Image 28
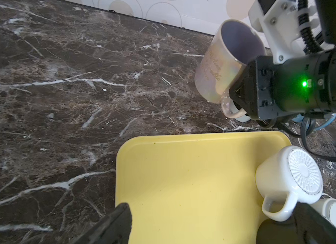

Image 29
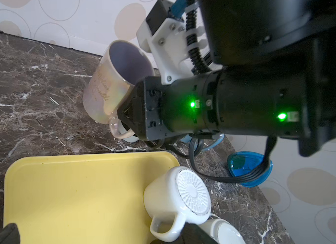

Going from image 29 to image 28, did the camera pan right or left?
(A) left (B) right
A

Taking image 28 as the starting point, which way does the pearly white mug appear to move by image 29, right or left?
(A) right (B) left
B

